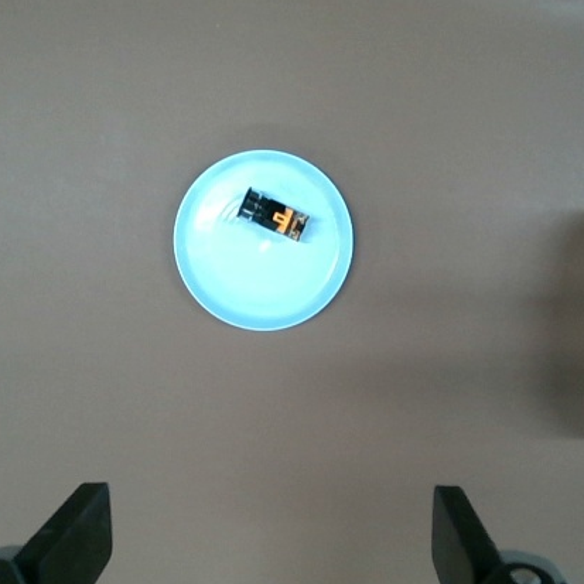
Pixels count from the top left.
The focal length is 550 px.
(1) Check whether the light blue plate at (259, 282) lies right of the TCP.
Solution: No
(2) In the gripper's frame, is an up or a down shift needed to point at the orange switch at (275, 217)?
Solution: up
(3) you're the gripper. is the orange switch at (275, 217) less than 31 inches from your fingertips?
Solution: Yes
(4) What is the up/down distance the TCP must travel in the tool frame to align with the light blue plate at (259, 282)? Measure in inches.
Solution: up by 2
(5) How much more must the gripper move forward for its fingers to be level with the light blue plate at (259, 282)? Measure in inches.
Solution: 17
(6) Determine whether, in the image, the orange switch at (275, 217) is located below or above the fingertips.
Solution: Above
